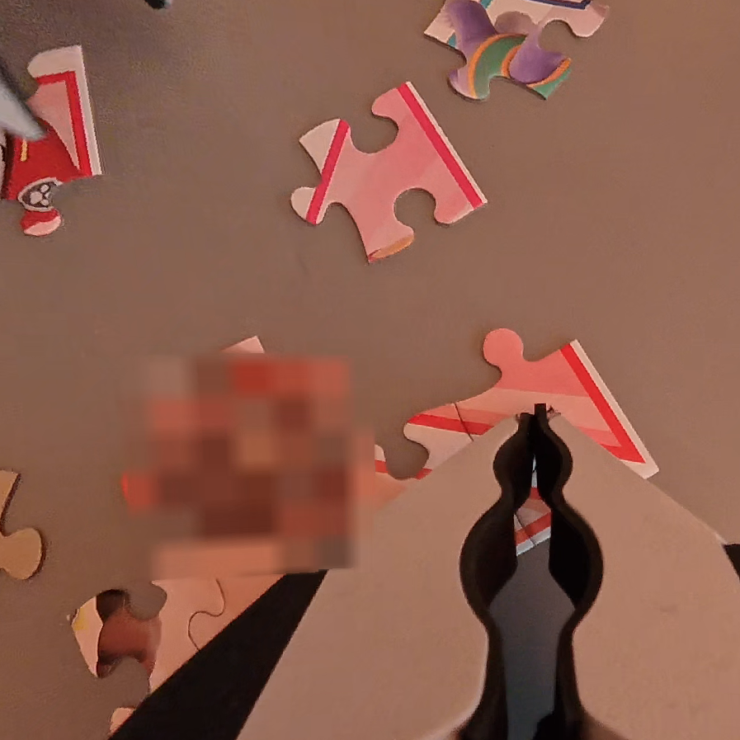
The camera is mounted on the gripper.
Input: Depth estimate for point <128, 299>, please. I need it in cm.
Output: 18.8 centimetres
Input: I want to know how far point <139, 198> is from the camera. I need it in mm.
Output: 198 millimetres
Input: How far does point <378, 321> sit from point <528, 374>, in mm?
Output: 39 millimetres
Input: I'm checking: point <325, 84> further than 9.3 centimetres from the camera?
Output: yes
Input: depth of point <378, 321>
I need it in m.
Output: 0.171 metres
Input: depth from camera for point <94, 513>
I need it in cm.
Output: 17.0 centimetres
